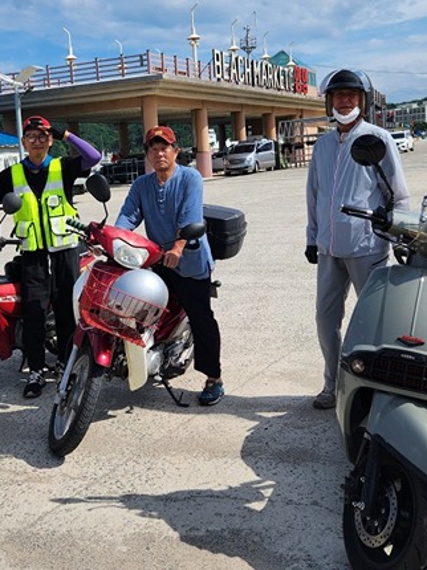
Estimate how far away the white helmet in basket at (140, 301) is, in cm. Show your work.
Endpoints: (105, 298), (168, 298)
Physical size ≈ 33.6 cm
Apparent size = 168 - 105 = 63 px
Focal length ≈ 660 px
Distance = focal length · physical size / apparent size = 660 · 33.6 / 63 = 352.0 cm
